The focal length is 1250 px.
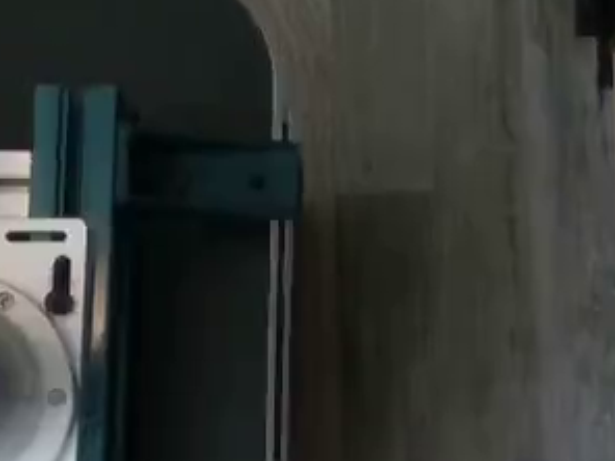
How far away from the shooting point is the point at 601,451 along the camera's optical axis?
99.3cm

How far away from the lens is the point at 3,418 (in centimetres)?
60.1

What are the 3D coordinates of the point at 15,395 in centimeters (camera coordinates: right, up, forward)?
(-13.8, -7.9, 61.4)

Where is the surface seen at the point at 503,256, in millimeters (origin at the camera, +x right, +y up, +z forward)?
(165, -21, 1045)

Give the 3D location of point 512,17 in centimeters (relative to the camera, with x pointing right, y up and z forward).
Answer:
(17.9, 18.6, 109.6)

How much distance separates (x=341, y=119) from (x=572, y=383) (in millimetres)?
302

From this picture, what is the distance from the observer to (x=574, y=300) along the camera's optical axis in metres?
1.03

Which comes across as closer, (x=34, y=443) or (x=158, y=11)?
(x=34, y=443)

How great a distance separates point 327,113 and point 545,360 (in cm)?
28.5

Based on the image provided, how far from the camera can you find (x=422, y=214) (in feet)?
3.49

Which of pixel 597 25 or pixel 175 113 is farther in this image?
pixel 597 25

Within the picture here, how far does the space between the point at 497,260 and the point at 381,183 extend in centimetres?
12.0

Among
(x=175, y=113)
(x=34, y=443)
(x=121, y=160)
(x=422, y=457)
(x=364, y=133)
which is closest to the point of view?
(x=34, y=443)

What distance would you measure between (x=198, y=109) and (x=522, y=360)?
15.89 inches

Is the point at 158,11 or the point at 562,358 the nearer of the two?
the point at 158,11

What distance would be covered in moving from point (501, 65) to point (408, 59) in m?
0.08

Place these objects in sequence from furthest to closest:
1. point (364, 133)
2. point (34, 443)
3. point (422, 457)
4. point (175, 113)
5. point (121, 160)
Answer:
point (364, 133), point (422, 457), point (175, 113), point (121, 160), point (34, 443)

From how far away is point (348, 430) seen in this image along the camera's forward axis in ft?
3.37

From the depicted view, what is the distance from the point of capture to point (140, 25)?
766 millimetres

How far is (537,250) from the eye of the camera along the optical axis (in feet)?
3.42

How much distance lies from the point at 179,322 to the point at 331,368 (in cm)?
33.3

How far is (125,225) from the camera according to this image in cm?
69.7

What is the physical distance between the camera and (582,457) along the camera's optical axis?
0.99 meters
